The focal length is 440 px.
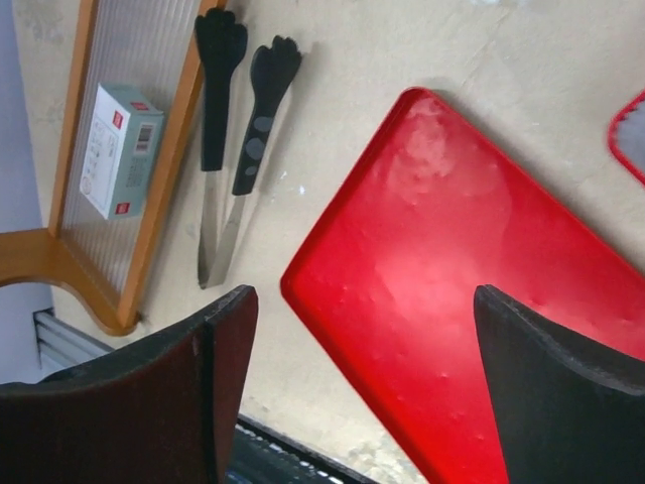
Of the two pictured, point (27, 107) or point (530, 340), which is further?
point (27, 107)

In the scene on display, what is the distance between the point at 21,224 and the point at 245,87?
1.645ft

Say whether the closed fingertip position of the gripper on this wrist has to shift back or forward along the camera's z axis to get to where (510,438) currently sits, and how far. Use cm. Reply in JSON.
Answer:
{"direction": "back", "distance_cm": 4.2}

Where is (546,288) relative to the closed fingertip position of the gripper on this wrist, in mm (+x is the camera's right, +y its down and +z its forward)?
(114, 9, 90)

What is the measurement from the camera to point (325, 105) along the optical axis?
32.0cm

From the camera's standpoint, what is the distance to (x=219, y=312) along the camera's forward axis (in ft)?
0.386

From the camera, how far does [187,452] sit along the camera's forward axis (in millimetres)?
95

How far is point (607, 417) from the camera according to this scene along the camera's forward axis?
2.41 inches

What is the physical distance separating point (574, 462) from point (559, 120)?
0.203 m

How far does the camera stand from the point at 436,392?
0.296 meters

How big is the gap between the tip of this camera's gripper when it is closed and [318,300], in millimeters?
207

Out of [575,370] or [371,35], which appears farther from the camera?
[371,35]

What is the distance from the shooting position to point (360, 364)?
337 mm

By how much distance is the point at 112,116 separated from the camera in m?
0.396

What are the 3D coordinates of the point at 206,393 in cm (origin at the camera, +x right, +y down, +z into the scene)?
(-2.7, 3.5, 10.5)

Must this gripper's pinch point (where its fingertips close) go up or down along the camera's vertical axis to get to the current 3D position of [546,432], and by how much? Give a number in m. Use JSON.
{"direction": "down", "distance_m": 0.021}

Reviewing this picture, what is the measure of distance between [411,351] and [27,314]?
2.154 feet

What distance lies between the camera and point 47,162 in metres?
0.611

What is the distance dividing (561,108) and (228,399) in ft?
0.714

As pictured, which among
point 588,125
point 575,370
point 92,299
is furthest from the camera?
point 92,299

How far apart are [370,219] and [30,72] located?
1.744 ft

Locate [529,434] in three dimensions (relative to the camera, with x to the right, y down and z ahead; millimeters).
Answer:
(46, 43, 92)

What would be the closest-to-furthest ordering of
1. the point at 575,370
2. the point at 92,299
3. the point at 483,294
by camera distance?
the point at 575,370
the point at 483,294
the point at 92,299

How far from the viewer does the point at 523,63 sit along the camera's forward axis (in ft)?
0.760

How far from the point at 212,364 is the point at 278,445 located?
0.354m

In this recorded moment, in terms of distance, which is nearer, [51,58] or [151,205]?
[151,205]

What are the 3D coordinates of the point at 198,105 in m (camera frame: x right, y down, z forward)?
(-0.106, -0.117, 0.392)
